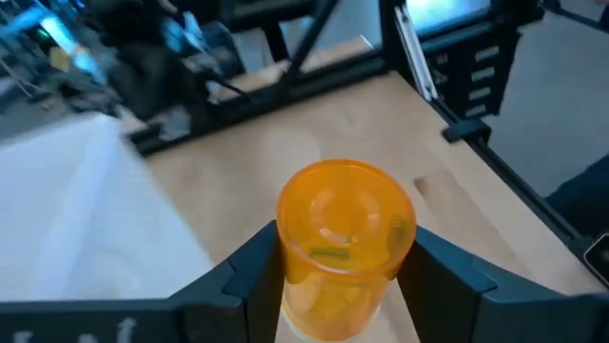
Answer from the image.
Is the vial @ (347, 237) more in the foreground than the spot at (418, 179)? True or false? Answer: true
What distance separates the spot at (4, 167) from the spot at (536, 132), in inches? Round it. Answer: 62 inches
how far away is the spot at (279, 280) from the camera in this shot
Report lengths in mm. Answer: 89 millimeters
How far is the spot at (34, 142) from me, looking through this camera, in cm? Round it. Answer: 21 centimeters
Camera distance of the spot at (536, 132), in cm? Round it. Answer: 127 centimeters
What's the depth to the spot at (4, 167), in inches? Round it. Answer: 8 inches
